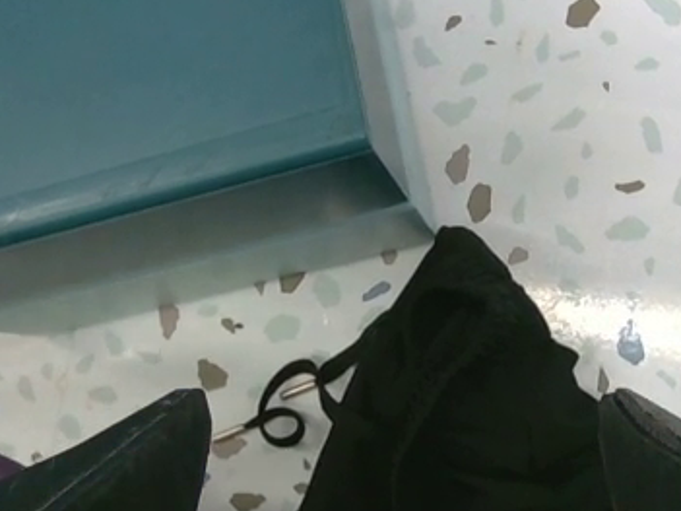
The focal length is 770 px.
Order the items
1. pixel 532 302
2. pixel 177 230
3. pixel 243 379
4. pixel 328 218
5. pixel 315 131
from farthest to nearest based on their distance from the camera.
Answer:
pixel 243 379 → pixel 532 302 → pixel 328 218 → pixel 177 230 → pixel 315 131

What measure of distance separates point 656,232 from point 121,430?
1.025ft

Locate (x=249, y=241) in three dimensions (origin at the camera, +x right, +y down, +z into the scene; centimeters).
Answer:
(-3.7, -0.5, 32.1)

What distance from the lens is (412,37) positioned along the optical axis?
41.6 centimetres

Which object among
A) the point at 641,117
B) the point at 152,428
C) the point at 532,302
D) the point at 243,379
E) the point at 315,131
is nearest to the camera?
the point at 152,428

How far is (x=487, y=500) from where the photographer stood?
1.091ft

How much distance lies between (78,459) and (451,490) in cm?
26.0

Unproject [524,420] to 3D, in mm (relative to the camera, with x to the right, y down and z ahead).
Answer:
(82, 73, 331)

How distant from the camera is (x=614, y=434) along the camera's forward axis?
132 mm

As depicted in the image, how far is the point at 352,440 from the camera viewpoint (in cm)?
35.0

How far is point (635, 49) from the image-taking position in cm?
38.4

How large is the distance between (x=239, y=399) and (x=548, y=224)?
0.184 metres

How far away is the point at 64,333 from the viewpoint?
44.1 centimetres

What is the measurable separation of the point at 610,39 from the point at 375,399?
21.8cm

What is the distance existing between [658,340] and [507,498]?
10.8 cm

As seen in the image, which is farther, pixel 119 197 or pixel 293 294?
pixel 293 294

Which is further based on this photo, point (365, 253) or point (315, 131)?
point (365, 253)

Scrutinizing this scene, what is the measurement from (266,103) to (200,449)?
138mm

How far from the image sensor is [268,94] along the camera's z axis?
25.4 centimetres

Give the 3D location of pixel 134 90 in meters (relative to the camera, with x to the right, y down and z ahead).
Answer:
(-0.069, -0.055, 0.267)

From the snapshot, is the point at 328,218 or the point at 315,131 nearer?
the point at 315,131

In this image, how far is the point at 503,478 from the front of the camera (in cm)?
33.0

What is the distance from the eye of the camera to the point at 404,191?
0.297 meters
